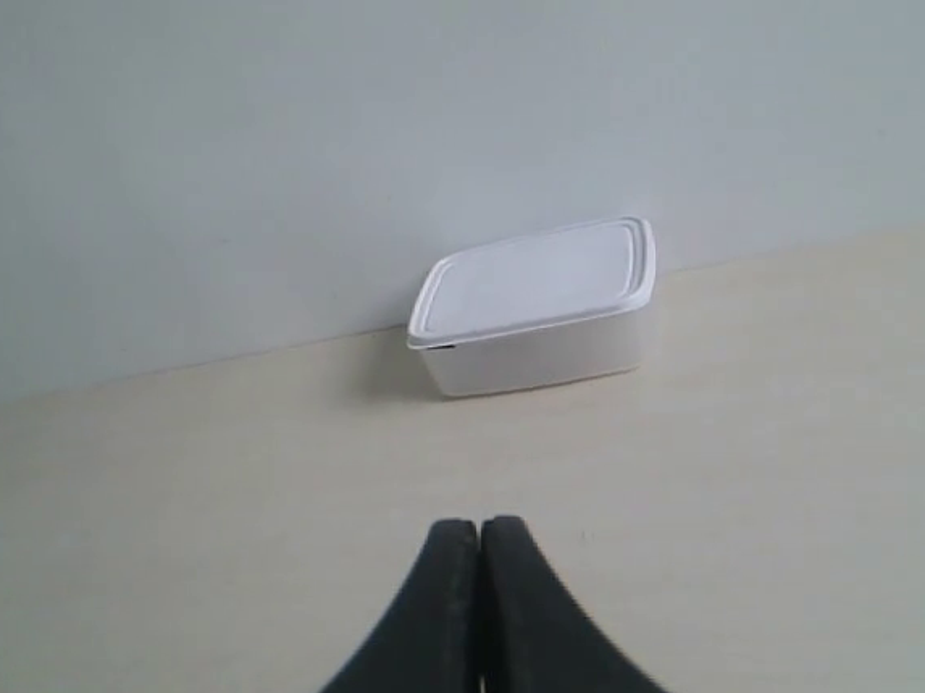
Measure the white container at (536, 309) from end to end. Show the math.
Physical size ≈ 18.7 cm
Opposite edges: (407, 336), (653, 288)
Apparent size = √((653 − 407)² + (336 − 288)²) = 251 px
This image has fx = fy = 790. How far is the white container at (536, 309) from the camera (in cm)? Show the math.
Depth = focal length × physical size ÷ apparent size = 790 × 18.7 ÷ 251 = 58.9 cm
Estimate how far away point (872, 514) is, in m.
0.422
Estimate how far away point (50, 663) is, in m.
0.548
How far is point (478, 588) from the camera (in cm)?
9.8
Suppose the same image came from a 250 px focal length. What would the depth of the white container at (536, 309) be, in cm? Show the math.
Depth = focal length × physical size ÷ apparent size = 250 × 18.7 ÷ 251 = 18.6 cm
